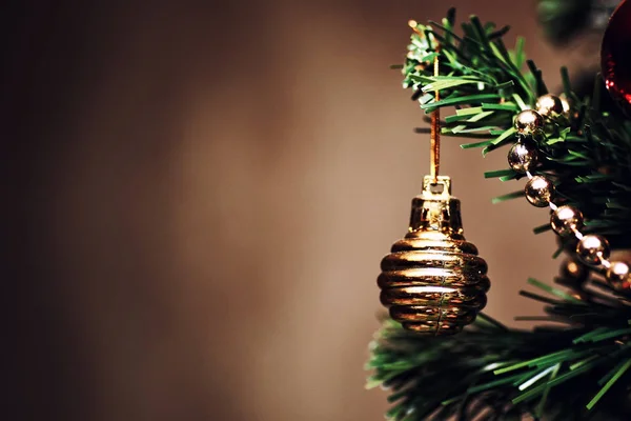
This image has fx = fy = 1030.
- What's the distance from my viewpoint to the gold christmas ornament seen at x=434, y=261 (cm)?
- 27.0 cm
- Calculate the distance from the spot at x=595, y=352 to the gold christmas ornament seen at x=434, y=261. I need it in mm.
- 49 mm
